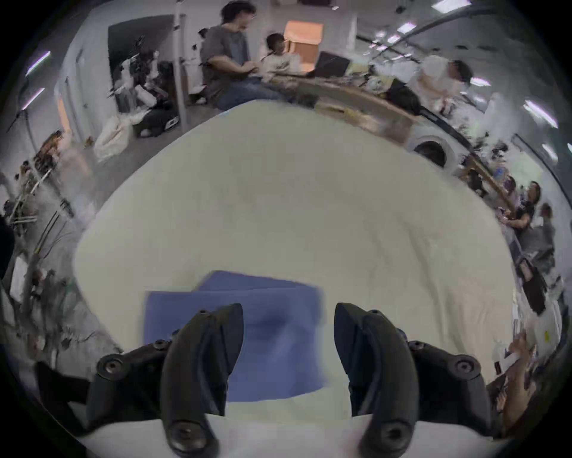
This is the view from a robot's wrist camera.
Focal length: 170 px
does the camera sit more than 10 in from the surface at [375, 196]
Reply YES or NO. YES.
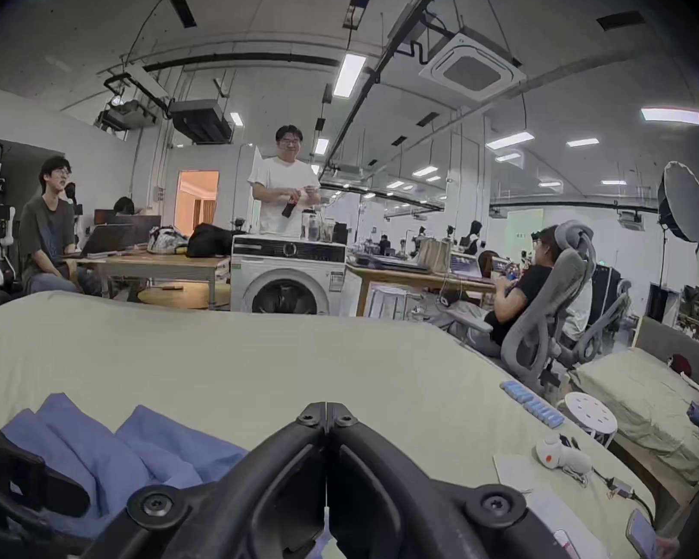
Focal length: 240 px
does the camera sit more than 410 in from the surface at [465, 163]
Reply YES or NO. NO.
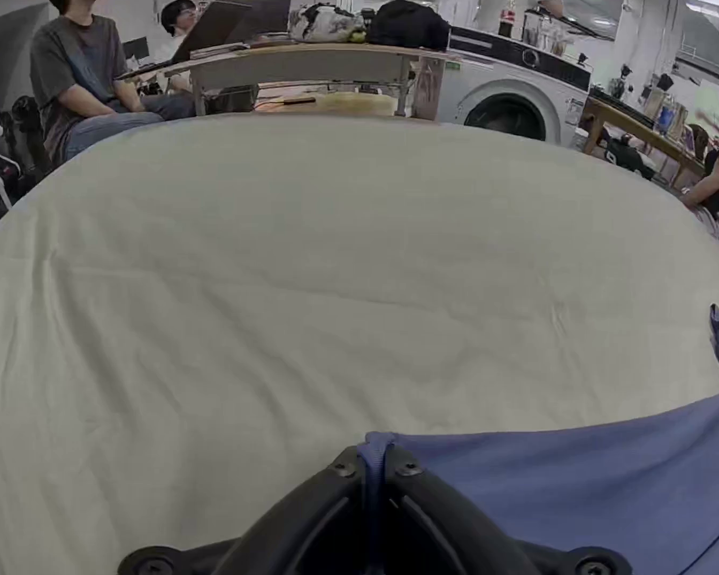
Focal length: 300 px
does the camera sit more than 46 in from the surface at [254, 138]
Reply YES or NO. NO.
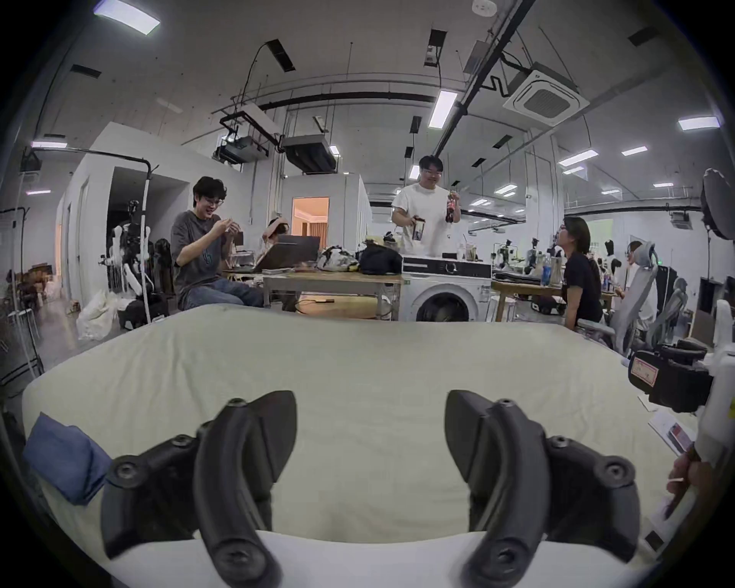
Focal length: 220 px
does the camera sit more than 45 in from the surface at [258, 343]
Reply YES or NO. NO.
